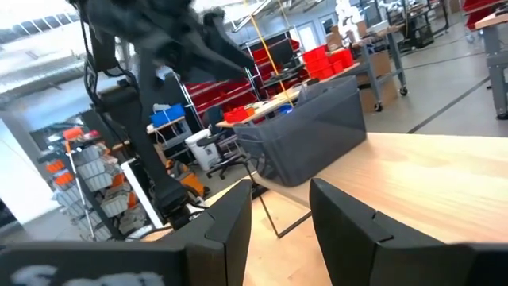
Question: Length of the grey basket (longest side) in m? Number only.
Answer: 0.199

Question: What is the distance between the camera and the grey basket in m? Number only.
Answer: 0.371

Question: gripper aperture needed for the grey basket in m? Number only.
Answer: 0.106

